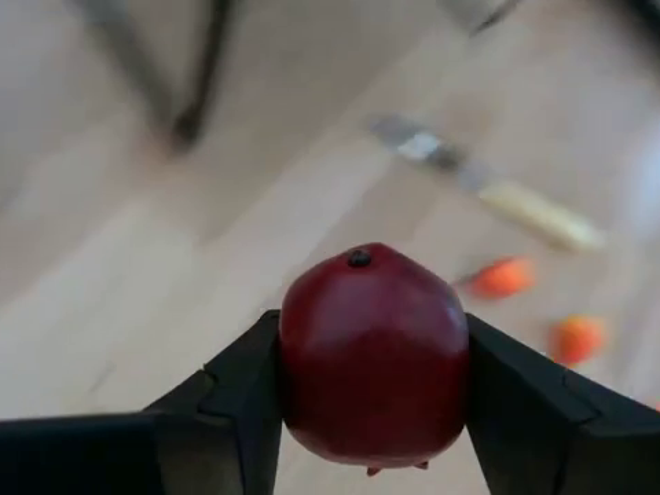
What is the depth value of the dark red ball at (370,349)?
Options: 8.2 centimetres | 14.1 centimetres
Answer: 8.2 centimetres
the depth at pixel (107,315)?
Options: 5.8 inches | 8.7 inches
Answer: 8.7 inches
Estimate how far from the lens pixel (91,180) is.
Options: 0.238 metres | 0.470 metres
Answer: 0.238 metres
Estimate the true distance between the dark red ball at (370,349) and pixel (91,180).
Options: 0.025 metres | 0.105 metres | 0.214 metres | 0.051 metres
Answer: 0.214 metres
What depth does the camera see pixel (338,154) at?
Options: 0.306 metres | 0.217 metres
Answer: 0.306 metres
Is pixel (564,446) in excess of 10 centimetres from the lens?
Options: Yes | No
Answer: No
